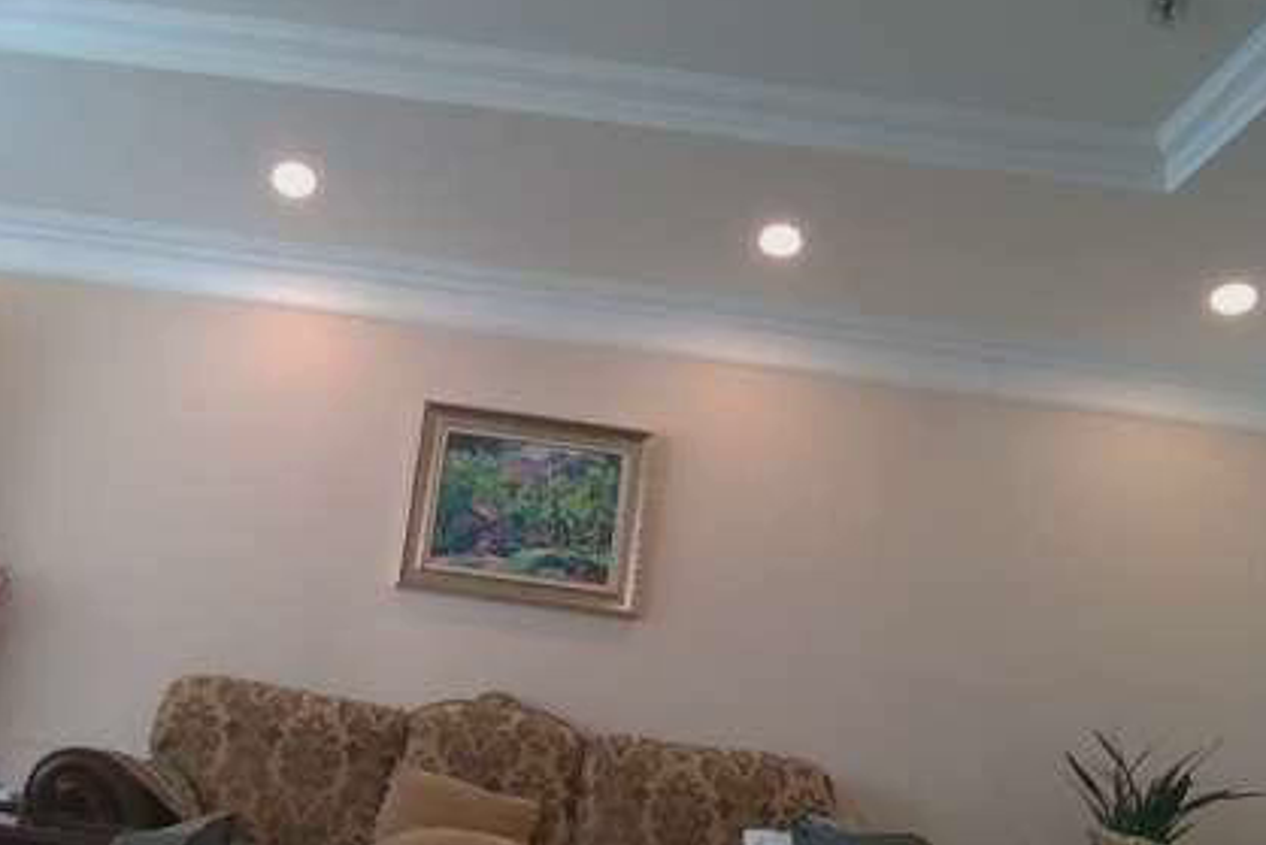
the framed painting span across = 0.77 m
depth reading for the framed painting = 4.01 m
